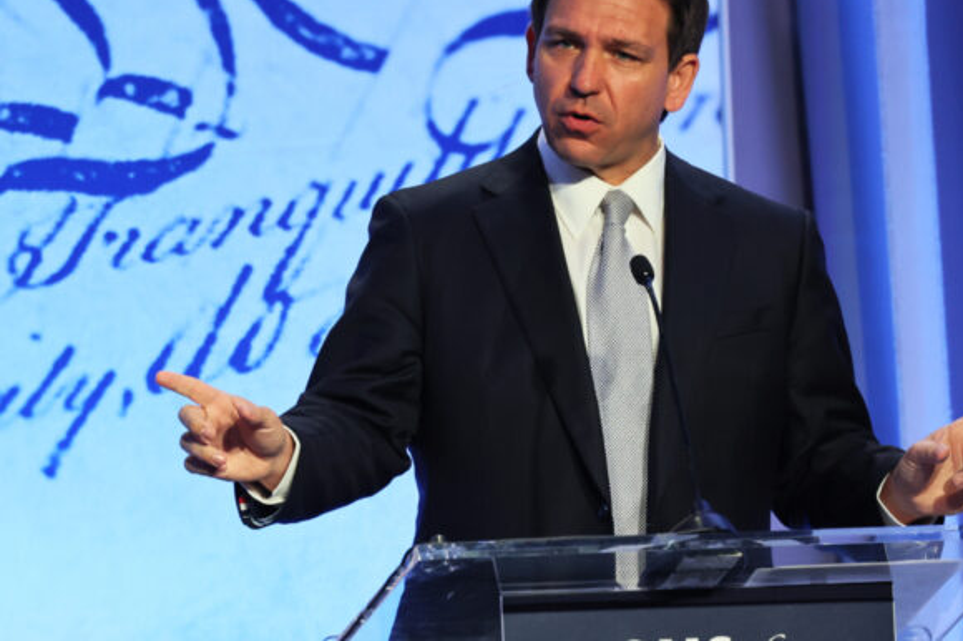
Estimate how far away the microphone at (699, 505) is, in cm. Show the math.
Edge pixels: (629, 260), (713, 532)
True size parallel to the image plane ≈ 27.0 cm
Size in pixels = √((713 - 629)² + (532 - 260)²) = 285 px
Focal length ≈ 7390 px
Depth = focal length × true size / size in pixels = 7390 × 27.0 / 285 = 700.1 cm
